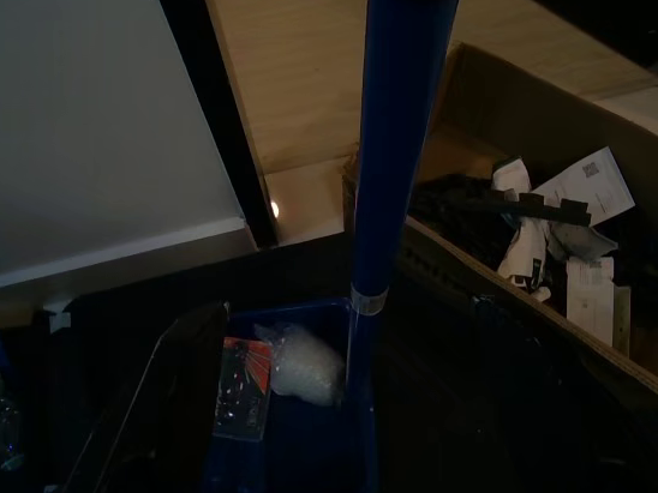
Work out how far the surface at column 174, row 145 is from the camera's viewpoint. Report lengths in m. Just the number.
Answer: 0.499
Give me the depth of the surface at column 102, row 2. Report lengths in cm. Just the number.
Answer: 34.6
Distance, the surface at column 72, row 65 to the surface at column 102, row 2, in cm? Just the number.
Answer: 6.5
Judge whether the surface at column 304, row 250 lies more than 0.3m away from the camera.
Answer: yes
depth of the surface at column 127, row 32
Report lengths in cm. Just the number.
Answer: 37.3
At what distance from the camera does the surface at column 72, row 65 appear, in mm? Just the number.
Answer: 385
